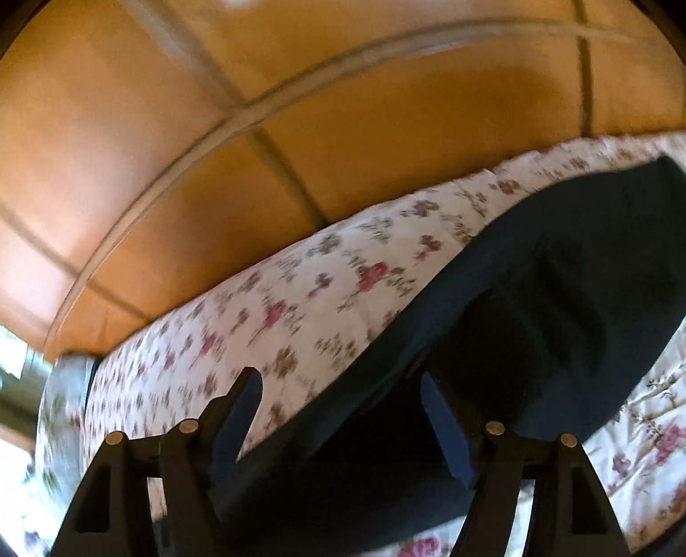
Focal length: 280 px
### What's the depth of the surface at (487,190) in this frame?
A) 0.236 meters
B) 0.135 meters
A

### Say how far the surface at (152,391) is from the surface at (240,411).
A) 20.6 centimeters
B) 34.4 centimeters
B

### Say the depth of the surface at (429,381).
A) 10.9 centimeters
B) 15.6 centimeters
A

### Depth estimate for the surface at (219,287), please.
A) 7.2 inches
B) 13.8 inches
B

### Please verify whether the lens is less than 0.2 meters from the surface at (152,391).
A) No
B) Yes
A

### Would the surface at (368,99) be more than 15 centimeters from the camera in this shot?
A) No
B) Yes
B

